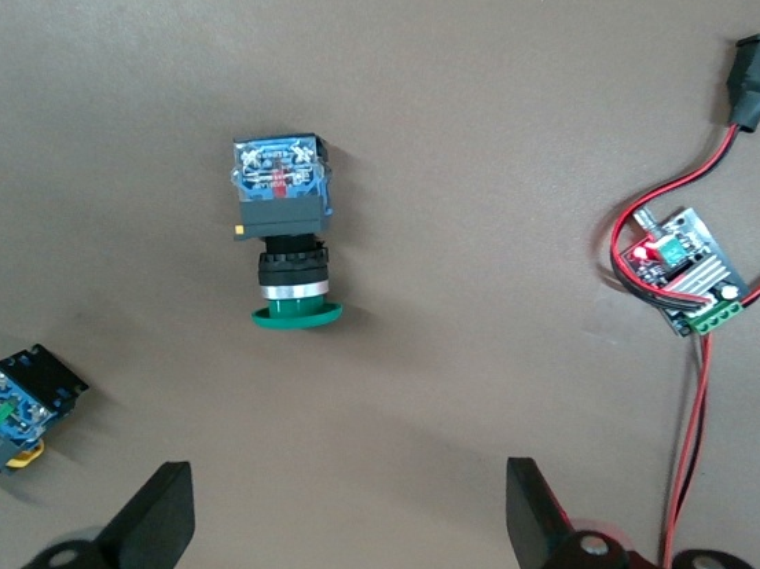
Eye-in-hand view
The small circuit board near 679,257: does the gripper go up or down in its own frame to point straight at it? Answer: up
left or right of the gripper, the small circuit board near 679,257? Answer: right
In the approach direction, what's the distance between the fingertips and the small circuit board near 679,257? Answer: ~7.1 cm
